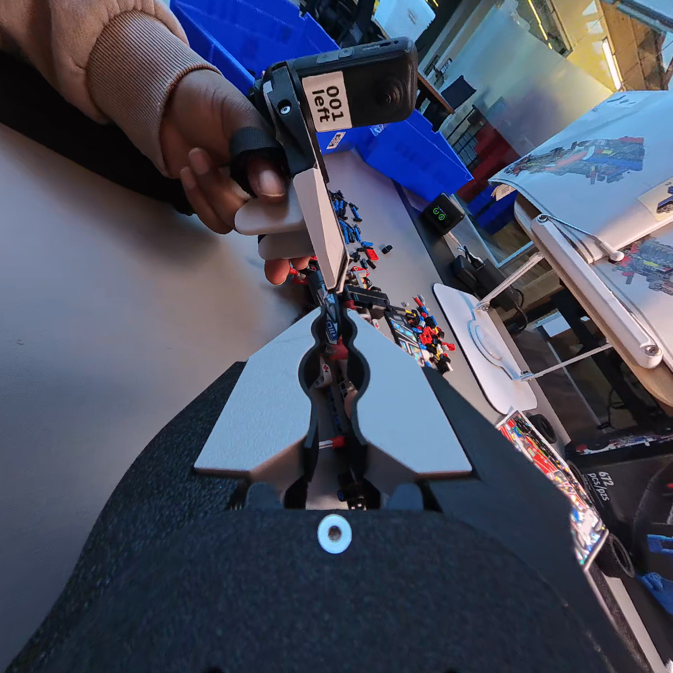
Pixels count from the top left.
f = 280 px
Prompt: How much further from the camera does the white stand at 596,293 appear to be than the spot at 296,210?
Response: 154mm

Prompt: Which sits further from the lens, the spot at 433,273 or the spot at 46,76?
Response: the spot at 433,273

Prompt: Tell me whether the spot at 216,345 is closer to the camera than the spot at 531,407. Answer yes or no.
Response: yes

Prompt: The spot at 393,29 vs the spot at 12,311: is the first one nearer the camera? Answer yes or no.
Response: no

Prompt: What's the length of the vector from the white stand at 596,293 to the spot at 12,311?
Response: 490mm

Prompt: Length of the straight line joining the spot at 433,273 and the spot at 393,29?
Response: 4566mm

